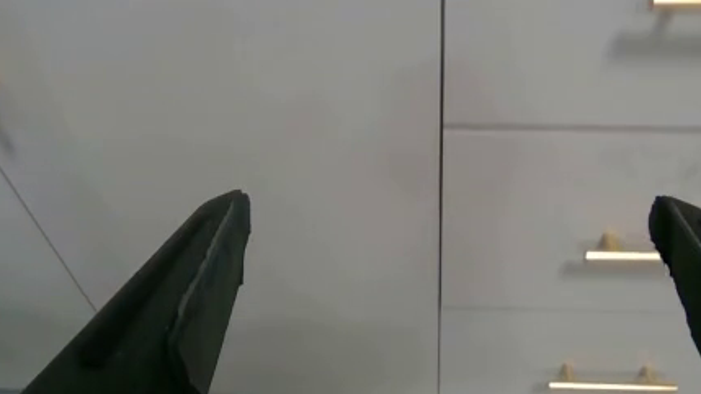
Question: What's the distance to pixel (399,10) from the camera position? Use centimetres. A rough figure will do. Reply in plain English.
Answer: The distance between the lens and pixel (399,10) is 36 centimetres.

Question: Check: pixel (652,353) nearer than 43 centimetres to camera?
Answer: no

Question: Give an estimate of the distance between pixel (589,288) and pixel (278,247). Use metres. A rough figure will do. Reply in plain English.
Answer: The distance separating pixel (589,288) and pixel (278,247) is roughly 0.32 metres.

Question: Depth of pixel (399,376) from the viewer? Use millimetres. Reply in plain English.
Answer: From the lens, pixel (399,376) is about 685 millimetres away.

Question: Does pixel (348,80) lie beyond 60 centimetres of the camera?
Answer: no

